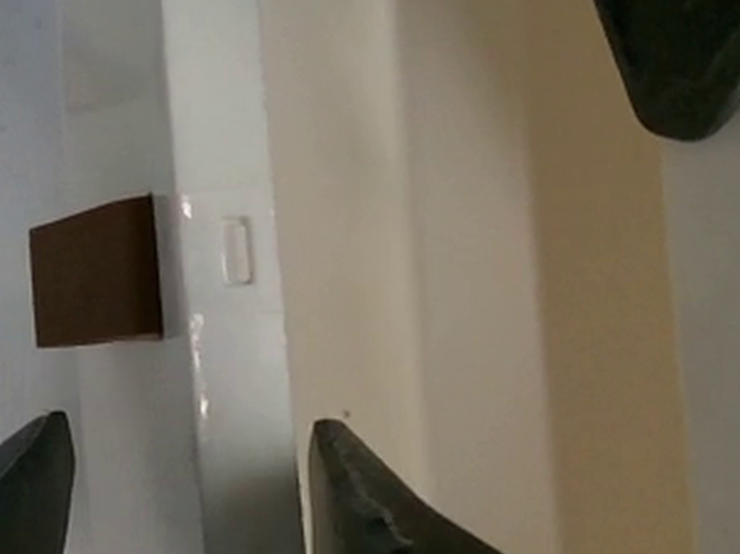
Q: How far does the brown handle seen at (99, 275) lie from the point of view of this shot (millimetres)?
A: Somewhere near 137 mm.
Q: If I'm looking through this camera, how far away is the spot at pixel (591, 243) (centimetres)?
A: I'd say 21.5 cm.
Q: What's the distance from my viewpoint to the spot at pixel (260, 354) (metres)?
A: That's 0.125 m.
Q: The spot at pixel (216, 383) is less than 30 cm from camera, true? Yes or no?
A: yes
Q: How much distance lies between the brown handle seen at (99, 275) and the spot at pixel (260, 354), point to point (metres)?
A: Close to 0.030 m.
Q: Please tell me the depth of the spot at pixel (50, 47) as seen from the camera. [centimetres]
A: I'd estimate 33.9 cm.
